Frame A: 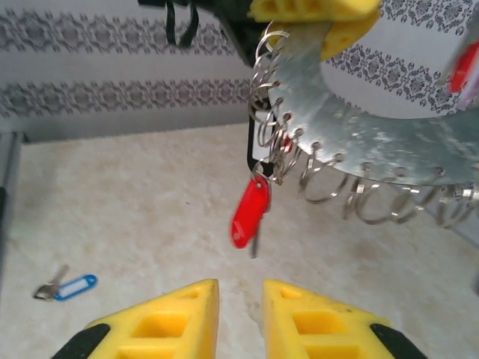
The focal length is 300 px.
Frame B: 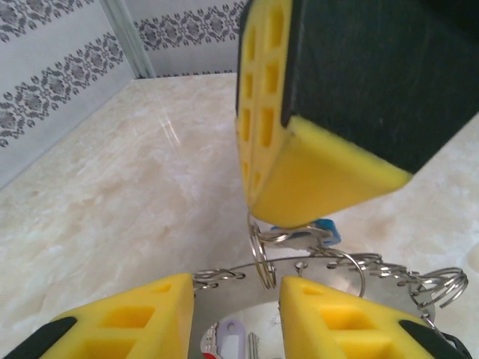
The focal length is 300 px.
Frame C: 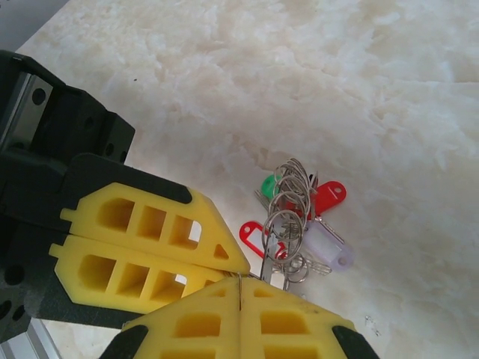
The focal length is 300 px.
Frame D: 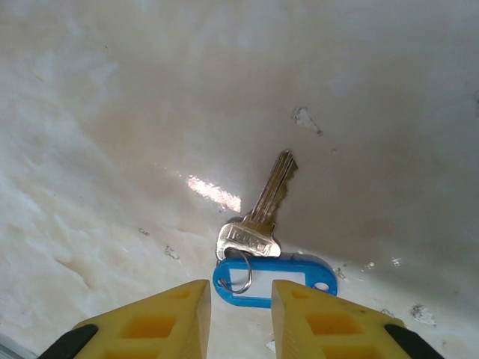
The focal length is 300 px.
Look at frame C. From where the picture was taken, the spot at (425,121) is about 27 cm away.
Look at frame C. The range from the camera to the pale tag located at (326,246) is 24 cm.
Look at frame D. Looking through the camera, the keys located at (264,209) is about 11 cm away.
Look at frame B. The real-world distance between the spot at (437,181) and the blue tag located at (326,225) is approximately 25 cm.
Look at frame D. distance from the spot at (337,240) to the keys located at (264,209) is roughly 3 cm
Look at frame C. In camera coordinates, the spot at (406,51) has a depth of 30 cm.
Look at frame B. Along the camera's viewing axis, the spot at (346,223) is 27 cm out.
